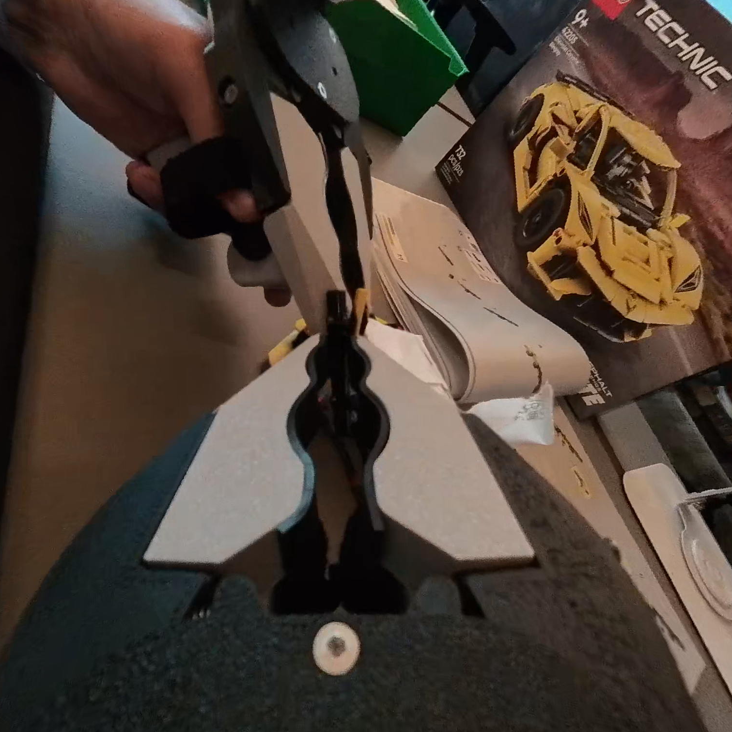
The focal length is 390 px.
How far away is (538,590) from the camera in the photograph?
2.37 inches

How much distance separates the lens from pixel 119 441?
15.8cm

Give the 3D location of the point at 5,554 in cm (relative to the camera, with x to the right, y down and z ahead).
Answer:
(-12.2, 6.4, 12.1)

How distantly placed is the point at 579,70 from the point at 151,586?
1.846 ft

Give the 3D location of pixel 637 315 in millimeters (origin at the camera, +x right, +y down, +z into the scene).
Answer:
(257, -47, 394)

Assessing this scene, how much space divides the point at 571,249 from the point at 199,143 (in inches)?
15.89

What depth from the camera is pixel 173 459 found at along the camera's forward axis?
3.13 inches

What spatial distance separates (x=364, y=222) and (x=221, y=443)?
136 mm

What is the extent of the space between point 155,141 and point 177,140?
0.013 m

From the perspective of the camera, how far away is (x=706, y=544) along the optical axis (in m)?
0.449

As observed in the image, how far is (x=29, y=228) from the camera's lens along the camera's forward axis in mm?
168

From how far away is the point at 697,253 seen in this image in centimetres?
36.4

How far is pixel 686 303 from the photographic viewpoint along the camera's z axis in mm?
369

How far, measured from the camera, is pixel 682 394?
10.819 ft

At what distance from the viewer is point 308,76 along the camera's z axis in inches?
6.11

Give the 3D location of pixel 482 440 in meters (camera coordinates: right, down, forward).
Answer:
(0.025, 0.017, 0.089)

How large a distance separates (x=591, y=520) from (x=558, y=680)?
0.356m

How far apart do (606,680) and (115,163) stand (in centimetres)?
30.8
